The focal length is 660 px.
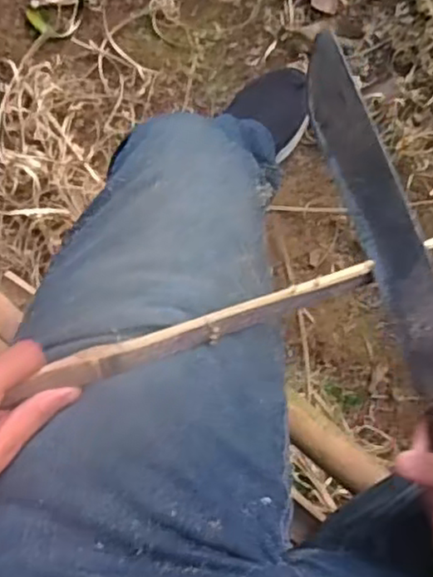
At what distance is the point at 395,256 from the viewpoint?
399 mm

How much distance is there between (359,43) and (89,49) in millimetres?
399

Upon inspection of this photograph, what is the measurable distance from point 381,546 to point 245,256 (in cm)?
21.7

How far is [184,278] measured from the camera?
41.1 cm

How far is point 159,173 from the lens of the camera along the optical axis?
435 mm

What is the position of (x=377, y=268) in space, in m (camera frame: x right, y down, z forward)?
(0.098, -0.012, 0.401)

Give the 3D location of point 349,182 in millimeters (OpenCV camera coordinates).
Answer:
(83, -66, 410)

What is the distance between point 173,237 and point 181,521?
17.2 cm

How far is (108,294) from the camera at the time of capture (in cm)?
41.2

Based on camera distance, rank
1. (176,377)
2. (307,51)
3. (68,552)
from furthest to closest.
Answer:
(307,51) → (176,377) → (68,552)

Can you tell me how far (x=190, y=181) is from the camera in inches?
17.08

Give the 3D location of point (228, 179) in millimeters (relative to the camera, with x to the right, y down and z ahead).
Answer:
(9, -75, 452)

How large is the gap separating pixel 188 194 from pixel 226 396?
13.3cm

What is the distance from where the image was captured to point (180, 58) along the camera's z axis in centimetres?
97.7

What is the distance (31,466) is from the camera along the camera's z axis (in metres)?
0.38

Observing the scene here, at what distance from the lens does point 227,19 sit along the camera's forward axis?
0.97 m

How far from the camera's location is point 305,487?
91.3 centimetres

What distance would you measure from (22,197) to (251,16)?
0.43 m

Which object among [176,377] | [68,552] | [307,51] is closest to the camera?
[68,552]

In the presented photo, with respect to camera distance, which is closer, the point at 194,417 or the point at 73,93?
the point at 194,417

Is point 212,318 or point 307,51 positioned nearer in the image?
point 212,318

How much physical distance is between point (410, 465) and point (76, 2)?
34.43 inches

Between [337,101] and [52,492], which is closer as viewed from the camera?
[52,492]
